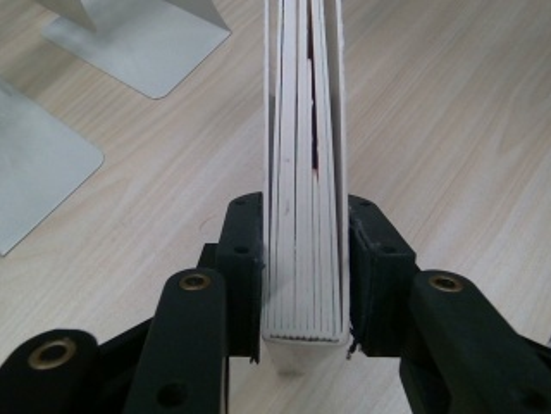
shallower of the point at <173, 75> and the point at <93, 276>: The point at <93, 276>
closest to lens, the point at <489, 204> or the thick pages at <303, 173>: The thick pages at <303, 173>
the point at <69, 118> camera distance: 25.7 cm
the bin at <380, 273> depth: No bin in this image
